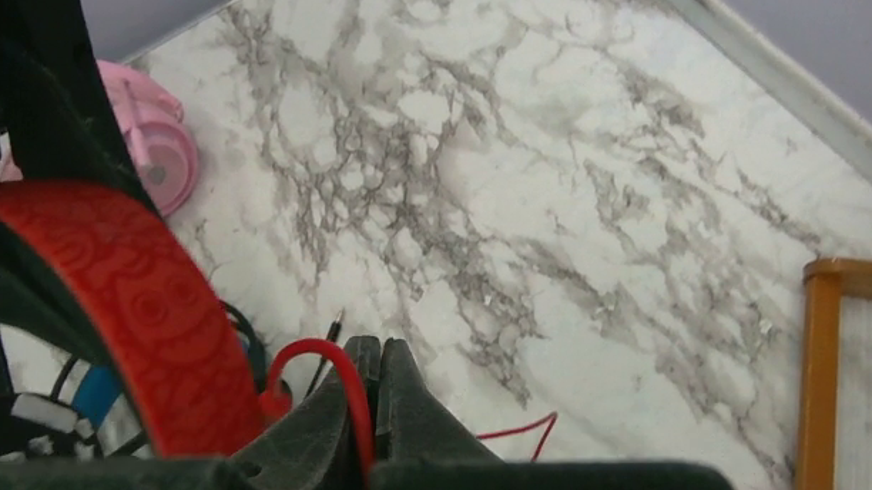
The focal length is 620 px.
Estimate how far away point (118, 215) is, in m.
0.175
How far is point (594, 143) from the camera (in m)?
0.541
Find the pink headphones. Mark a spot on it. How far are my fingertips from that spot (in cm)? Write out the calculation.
Where the fingertips would meet: pixel (383, 350), depth ~ 14.9 cm
Pink headphones: pixel (160, 143), depth ~ 53.6 cm
Forward = object depth - fingertip depth = 53.6 - 14.9 = 38.7 cm
Right of the fingertips ~ -20.8 cm
Down from the fingertips ~ -13.1 cm
Distance = sqrt(forward**2 + right**2 + down**2) = sqrt(38.7**2 + (-20.8)**2 + (-13.1)**2) = 45.8 cm
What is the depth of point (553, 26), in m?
0.601
